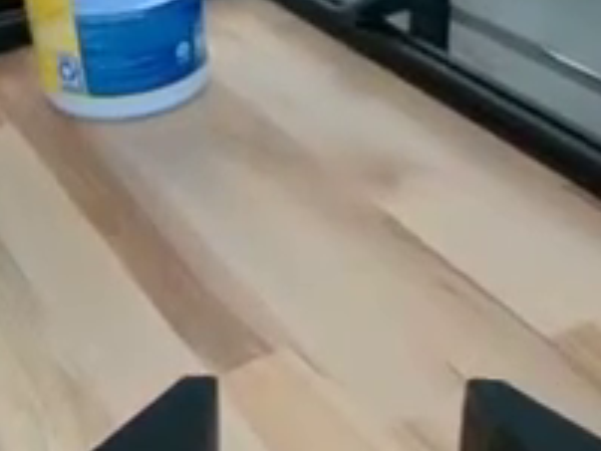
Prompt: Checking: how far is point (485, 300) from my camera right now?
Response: Roughly 440 millimeters.

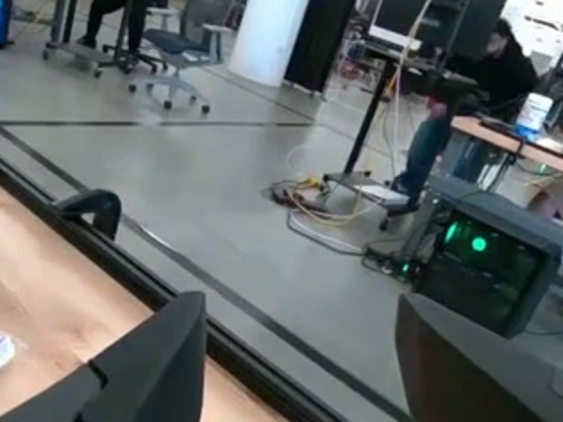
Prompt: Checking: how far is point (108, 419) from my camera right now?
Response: Roughly 60 millimeters.

